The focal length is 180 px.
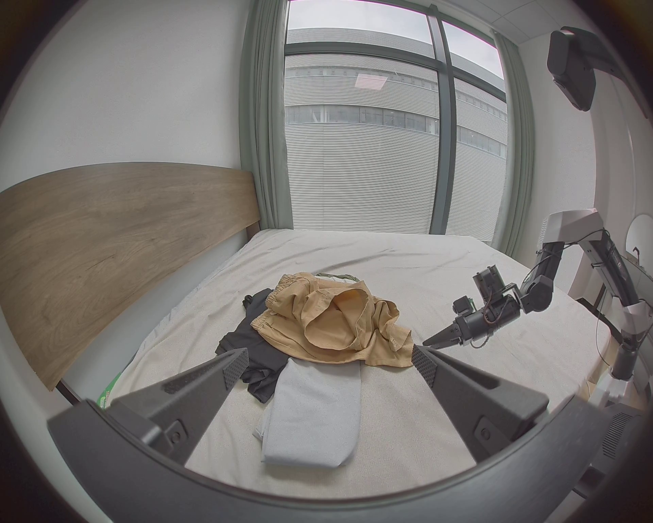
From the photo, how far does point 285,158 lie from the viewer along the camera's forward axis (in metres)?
1.18

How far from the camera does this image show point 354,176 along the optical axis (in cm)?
136.9

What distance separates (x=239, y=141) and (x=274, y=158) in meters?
0.33

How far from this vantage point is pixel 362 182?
4.545ft

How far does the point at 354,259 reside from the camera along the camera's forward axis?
85.3 cm

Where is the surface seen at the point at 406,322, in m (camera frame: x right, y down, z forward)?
(0.231, 0.178, 0.470)

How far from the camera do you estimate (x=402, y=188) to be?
4.604 feet

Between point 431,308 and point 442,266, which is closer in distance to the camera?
point 431,308

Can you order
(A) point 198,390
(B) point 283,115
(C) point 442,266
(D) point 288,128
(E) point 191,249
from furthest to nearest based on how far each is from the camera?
(D) point 288,128 > (B) point 283,115 > (C) point 442,266 > (E) point 191,249 > (A) point 198,390

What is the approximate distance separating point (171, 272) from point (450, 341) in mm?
814

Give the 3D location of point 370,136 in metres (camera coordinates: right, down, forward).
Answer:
(0.357, -1.029, 1.238)

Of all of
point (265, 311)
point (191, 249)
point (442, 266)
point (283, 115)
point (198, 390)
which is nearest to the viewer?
point (198, 390)

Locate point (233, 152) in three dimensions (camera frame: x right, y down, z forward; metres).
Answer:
(-0.661, -0.779, 1.041)

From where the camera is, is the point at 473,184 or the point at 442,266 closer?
the point at 442,266

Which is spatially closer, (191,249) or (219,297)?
(219,297)

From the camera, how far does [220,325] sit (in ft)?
1.40

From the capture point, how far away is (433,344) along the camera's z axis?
0.28 metres

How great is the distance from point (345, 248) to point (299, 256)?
28.0 centimetres

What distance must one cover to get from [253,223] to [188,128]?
0.84 m

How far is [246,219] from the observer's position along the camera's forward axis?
1.12 metres

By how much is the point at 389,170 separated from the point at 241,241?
1318mm

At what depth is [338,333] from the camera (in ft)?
1.28

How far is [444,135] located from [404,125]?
0.38 metres
